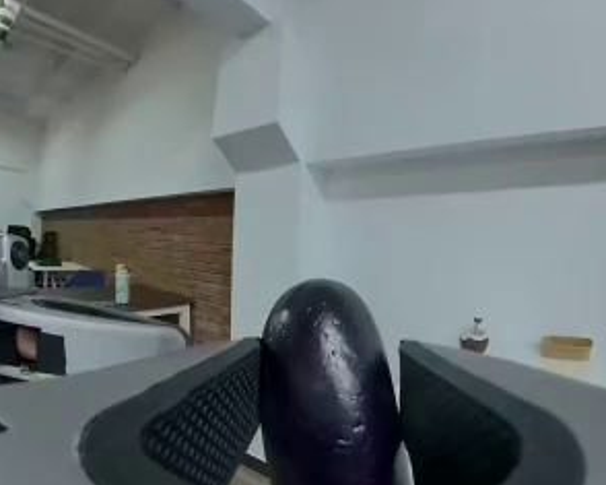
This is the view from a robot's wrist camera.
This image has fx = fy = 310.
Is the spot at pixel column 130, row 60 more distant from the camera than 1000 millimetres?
Yes
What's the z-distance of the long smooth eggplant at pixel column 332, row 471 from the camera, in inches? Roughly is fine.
4 inches
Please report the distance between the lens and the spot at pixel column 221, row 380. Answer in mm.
95 millimetres
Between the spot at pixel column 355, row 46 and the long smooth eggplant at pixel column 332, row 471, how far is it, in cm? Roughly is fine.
147 centimetres
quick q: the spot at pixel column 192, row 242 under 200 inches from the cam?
Yes
